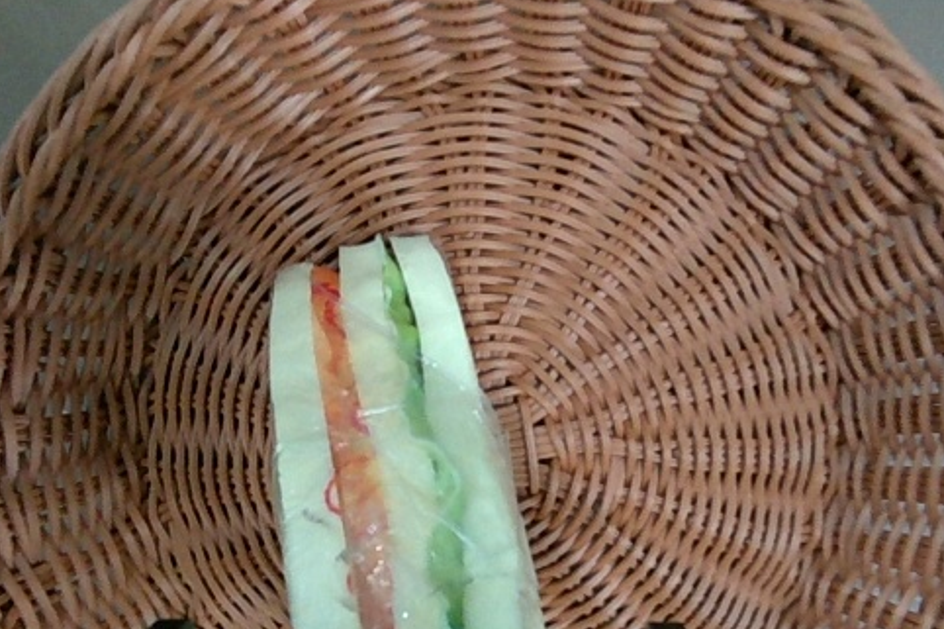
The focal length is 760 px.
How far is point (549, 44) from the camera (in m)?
0.210
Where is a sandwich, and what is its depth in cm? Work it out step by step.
Location: (410, 559)
Endpoints: (283, 560), (526, 534)
Apparent size = sqrt((526 - 283)^2 + (560 - 534)^2) = 244 px
Actual size ≈ 5.1 cm
Distance = focal length * actual size / apparent size = 760 * 5.1 / 244 = 15.9 cm
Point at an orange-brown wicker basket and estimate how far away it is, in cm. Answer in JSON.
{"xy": [792, 302], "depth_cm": 22.9}
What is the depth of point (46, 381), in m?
0.213
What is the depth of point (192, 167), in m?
0.217
